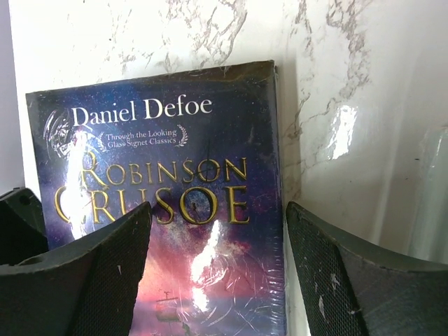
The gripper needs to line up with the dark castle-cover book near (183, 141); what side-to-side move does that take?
left 18 millimetres
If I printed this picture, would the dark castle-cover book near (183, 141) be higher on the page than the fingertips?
yes
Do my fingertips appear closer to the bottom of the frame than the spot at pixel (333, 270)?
no
